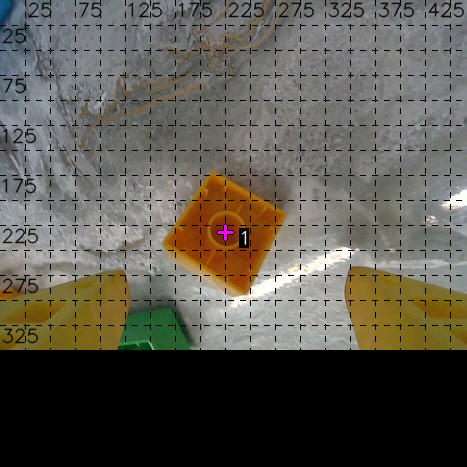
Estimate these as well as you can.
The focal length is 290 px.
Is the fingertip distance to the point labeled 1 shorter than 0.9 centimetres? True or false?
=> False
